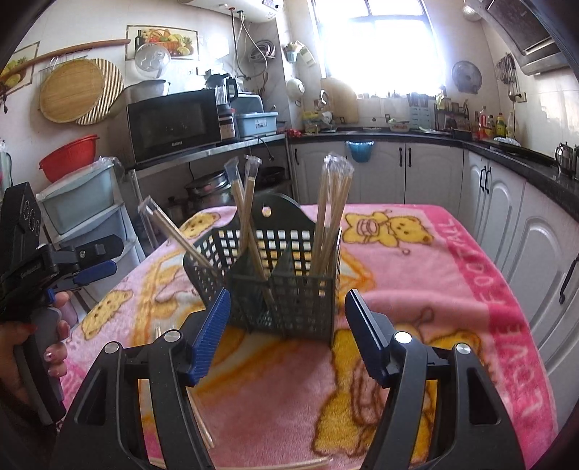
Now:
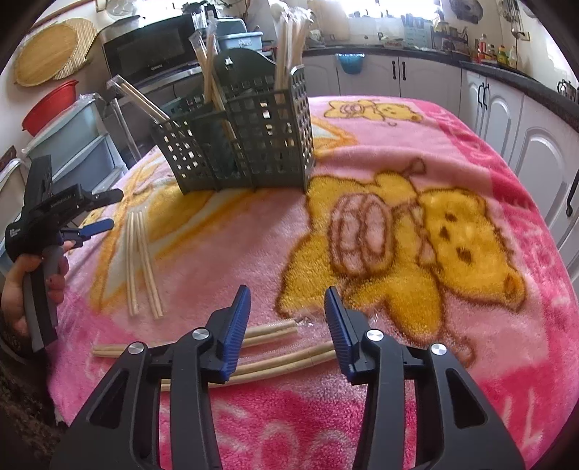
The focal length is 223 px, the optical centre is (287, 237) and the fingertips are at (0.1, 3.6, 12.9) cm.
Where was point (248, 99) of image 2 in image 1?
[291, 278]
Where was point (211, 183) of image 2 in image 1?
[243, 325]
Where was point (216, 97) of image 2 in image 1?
[253, 247]
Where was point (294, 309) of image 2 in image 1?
[325, 449]
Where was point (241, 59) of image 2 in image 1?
[279, 209]
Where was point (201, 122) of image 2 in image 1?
[240, 281]
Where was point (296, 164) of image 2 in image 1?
[327, 327]
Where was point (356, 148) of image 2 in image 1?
[376, 296]
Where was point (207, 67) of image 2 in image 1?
[245, 215]
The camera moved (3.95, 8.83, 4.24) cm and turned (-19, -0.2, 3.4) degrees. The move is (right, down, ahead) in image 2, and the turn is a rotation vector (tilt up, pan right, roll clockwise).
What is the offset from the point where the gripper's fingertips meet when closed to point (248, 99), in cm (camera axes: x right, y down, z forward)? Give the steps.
Match in image 1: (291, 278)
Lens distortion: too large to triangulate
Estimated depth ≈ 16.4 cm
Right of the camera ≈ -3.4 cm
Down from the camera ≈ -11.9 cm
Offset = (right, down, depth) − fingertips = (-3.4, -11.9, 16.4) − (0.1, 3.6, 12.9) = (-3.5, -15.5, 3.5) cm
Between the fingers? no
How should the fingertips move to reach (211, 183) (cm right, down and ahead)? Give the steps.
Match in image 1: (243, 325)
Lens distortion: too large to triangulate
Estimated depth ≈ 25.4 cm
Right of the camera ≈ -9.2 cm
Down from the camera ≈ -6.6 cm
Offset = (right, down, depth) − fingertips = (-9.2, -6.6, 25.4) − (0.1, 3.6, 12.9) = (-9.3, -10.2, 12.5) cm
Between the fingers? no
